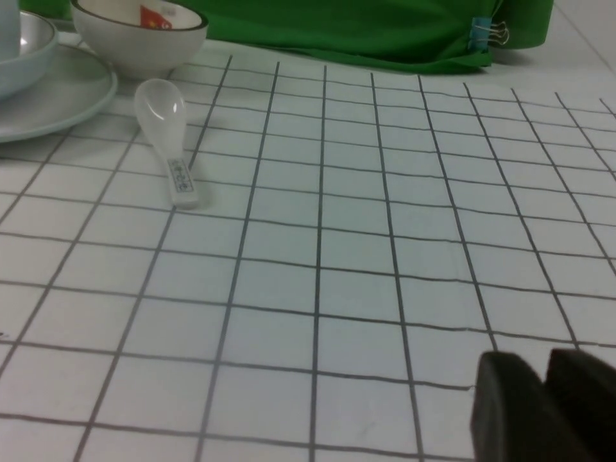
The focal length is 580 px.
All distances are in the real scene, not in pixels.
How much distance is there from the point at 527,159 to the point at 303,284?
265 millimetres

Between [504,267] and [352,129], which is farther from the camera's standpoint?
[352,129]

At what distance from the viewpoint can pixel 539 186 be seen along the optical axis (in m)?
0.46

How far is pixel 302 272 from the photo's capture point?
35.0 cm

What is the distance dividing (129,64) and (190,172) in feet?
0.48

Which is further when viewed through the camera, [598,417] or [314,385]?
[314,385]

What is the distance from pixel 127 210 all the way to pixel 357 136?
210 mm

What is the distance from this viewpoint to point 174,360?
288mm

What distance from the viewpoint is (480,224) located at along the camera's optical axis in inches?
16.17

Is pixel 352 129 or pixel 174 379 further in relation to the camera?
pixel 352 129

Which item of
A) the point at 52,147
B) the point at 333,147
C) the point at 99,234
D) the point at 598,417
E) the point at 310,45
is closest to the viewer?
the point at 598,417

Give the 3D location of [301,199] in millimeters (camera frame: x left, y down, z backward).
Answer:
(4, -22, -412)

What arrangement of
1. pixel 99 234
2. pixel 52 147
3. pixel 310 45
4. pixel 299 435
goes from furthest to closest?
pixel 310 45 > pixel 52 147 > pixel 99 234 > pixel 299 435

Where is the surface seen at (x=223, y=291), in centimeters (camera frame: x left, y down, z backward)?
(4.8, 3.4, -32.9)

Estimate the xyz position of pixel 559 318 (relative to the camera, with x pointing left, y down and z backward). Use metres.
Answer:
(-0.148, 0.052, -0.339)

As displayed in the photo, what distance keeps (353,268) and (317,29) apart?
361mm

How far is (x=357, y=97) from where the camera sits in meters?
0.57

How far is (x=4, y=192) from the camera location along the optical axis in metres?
0.38

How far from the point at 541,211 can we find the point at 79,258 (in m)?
0.32

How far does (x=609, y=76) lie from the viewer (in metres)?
0.69

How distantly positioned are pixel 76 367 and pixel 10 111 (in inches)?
10.20

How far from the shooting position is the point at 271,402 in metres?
0.27

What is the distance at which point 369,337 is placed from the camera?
1.022 ft
